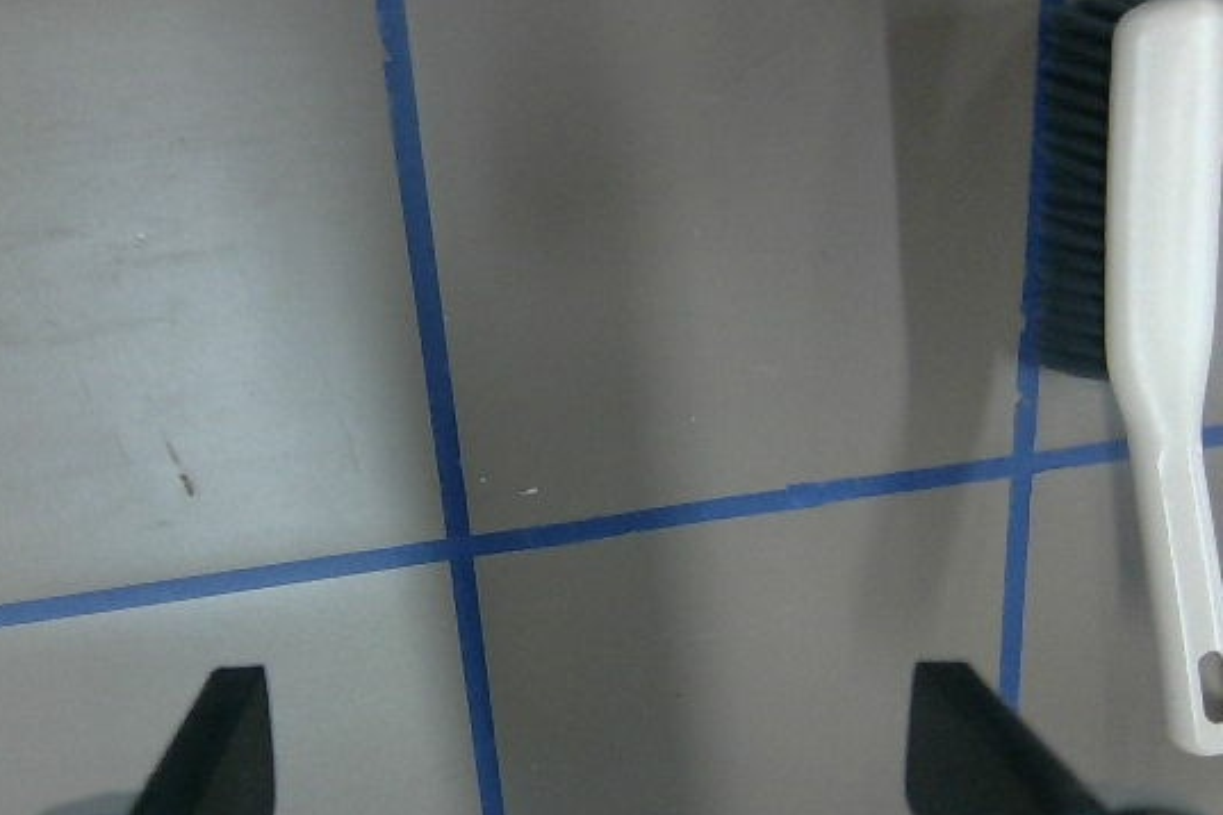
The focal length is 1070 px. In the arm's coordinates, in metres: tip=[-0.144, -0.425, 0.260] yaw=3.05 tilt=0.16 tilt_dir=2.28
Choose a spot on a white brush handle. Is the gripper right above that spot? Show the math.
White brush handle: at (1164, 135)
Where the gripper would land: (480, 322)
Error right in the image: about 0.224 m
Error up in the image: about 0.067 m
Image right, in the arm's axes = (cos(yaw), sin(yaw)) = (cos(3.05), sin(3.05)) = (-0.996, 0.091)
Image up, in the arm's axes = (-sin(yaw), cos(yaw)) = (-0.091, -0.996)
Move = error right * image right + error up * image up = 0.224 * (-0.996, 0.091) + 0.067 * (-0.091, -0.996) = (-0.229, -0.046) m
Goal = tip + move = (-0.144, -0.425) + (-0.229, -0.046) = (-0.373, -0.471) m
Distance to move = sqrt((-0.229)^2 + (-0.046)^2) = 0.234 m
Lined up (within 0.02 m)? 0.234 >= 0.02, so no
